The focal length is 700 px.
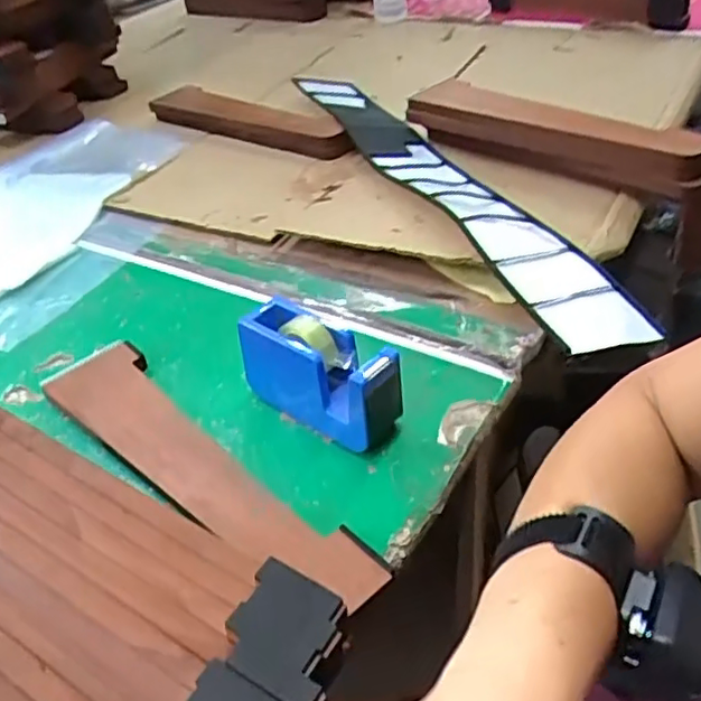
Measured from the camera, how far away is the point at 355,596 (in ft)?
1.391

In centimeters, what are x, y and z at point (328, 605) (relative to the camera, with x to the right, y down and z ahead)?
(-1.2, 13.8, 37.7)

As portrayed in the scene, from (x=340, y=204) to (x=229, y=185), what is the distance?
0.490ft

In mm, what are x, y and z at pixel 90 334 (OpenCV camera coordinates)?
(-257, -16, 688)

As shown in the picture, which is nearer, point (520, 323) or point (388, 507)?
point (388, 507)

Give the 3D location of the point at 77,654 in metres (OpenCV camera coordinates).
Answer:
(-0.147, 0.164, 0.375)

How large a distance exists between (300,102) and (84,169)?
31.6 centimetres

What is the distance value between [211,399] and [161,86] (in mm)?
826

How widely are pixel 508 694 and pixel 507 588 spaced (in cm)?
5.3

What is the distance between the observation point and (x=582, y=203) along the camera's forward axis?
776 millimetres

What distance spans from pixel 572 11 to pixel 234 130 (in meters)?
0.617

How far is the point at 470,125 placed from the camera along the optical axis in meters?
0.822

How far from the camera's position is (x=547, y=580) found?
30.7cm

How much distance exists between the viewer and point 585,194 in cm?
79.0

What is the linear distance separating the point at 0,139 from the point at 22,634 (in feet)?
2.899

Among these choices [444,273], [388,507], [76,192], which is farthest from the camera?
[76,192]

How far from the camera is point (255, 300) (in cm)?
70.2

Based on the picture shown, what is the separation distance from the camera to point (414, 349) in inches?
24.07

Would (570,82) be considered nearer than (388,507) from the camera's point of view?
No

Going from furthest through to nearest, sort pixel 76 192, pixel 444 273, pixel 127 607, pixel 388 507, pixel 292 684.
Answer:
pixel 76 192 > pixel 444 273 > pixel 388 507 > pixel 127 607 > pixel 292 684

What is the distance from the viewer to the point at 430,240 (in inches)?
27.34

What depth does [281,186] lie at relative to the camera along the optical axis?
0.843 m
